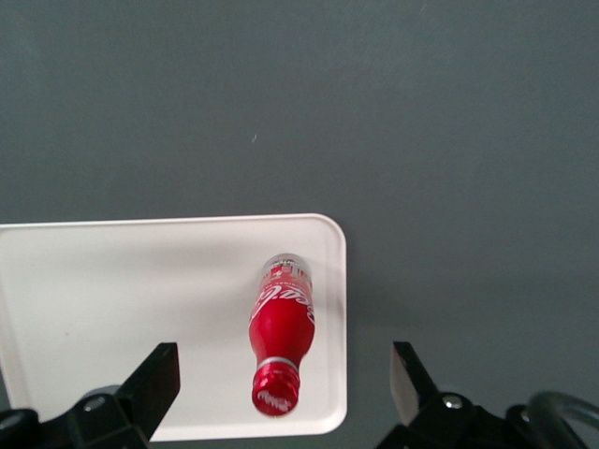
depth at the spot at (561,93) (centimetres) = 33.3
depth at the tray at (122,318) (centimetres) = 37.0
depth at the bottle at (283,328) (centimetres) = 23.8
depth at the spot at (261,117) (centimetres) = 33.0
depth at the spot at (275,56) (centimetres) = 31.9
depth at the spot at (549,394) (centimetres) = 39.5
